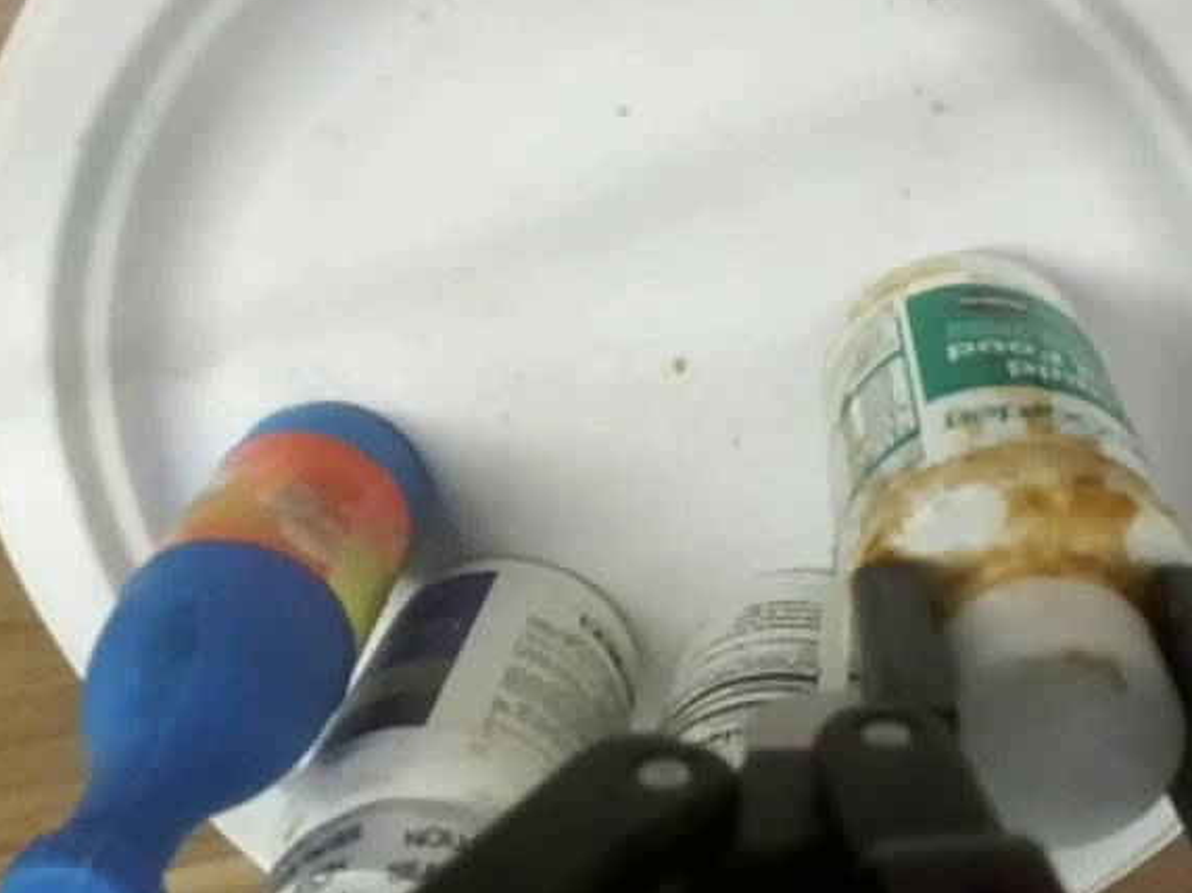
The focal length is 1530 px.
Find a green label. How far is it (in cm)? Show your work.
Location: (996, 339)
Edges: (912, 338), (1097, 355)
Apparent span = √((1097 − 912)² + (355 − 338)²) = 186 px
Physical span ≈ 2.6 cm
Distance from the camera = focal length × physical span ÷ apparent span = 1530 × 2.6 ÷ 186 = 21.4 cm
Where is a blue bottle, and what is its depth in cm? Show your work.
Location: (253, 599)
Edges: (105, 622), (298, 758)
Apparent span = √((298 − 105)² + (758 − 622)²) = 236 px
Physical span ≈ 3.0 cm
Distance from the camera = focal length × physical span ÷ apparent span = 1530 × 3.0 ÷ 236 = 19.4 cm
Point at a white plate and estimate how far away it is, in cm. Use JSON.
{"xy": [616, 15], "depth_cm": 22.7}
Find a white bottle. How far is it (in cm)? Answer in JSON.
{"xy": [495, 687], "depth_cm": 22.9}
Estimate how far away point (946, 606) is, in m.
0.163
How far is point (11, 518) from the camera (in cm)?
25.0
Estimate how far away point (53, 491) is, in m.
0.248
